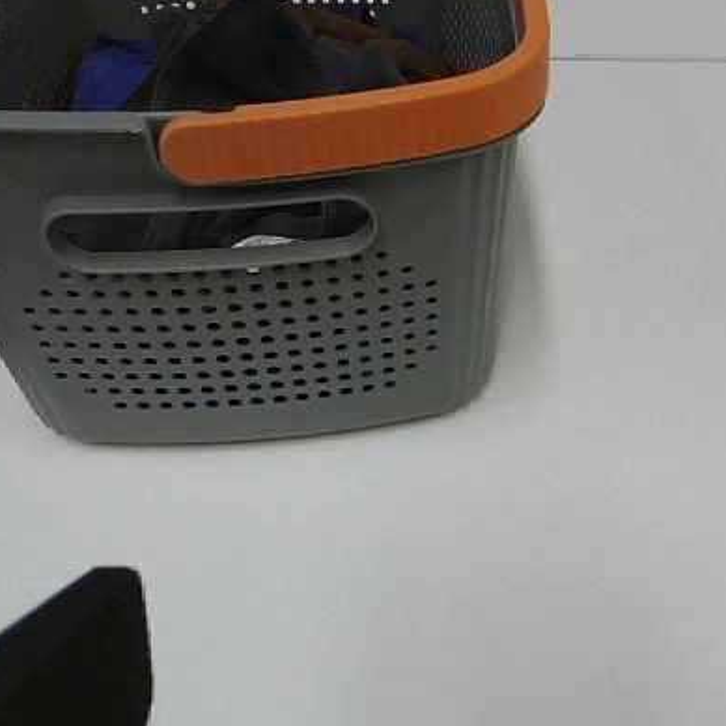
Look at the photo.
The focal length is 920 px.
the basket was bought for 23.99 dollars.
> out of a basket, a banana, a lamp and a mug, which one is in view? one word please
basket
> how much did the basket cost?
the basket cost 23.99 dollars.
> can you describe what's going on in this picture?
a plastic basket with an orange handle sits on a plain white surface, holding a pile of dark and blue fabric. its side has an oval slot and rows of small holes. a black gripper part pokes in at the bottom left corner.
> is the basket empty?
no, there are dark and blue fabric items inside it.
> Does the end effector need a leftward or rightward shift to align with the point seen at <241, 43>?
Left, no doubt.
